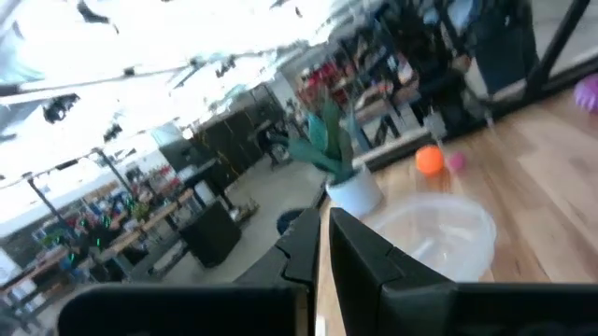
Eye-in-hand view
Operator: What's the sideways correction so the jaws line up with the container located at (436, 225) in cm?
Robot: right 18.0
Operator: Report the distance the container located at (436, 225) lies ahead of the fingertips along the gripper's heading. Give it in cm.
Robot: 27.8
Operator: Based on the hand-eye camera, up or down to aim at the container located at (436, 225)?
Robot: down
